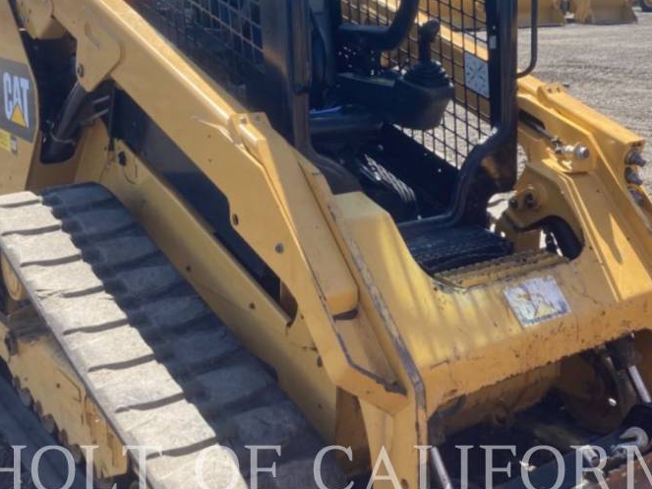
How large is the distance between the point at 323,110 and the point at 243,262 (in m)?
0.72

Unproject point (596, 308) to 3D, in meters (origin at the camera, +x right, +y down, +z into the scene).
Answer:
(0.74, 0.17, 2.57)

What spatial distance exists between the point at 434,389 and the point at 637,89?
10.1 meters

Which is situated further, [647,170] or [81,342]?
[647,170]

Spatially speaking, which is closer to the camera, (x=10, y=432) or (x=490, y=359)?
(x=490, y=359)

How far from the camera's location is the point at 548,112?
10.0 feet

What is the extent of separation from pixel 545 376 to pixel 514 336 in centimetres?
53

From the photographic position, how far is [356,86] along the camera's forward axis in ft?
10.2

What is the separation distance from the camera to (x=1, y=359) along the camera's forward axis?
11.7ft

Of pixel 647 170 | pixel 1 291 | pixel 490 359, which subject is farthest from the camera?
pixel 647 170

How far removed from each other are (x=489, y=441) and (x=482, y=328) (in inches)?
26.2

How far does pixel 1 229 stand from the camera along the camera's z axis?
2.87 metres

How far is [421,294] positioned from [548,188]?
0.83 meters

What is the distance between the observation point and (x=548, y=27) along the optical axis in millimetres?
21182

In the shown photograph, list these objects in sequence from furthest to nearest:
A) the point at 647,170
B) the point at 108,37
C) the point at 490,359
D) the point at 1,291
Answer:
1. the point at 647,170
2. the point at 1,291
3. the point at 108,37
4. the point at 490,359

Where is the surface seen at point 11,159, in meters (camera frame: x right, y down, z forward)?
(-1.23, -0.33, 3.65)

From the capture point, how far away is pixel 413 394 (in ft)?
7.00

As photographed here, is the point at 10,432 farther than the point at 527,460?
Yes

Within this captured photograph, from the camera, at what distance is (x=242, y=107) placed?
97.5 inches

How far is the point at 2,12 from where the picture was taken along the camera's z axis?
3.42 meters

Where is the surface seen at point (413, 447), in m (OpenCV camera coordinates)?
(0.20, 0.46, 2.16)

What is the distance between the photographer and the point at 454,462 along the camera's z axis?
2.79 meters

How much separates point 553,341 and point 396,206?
0.84 metres
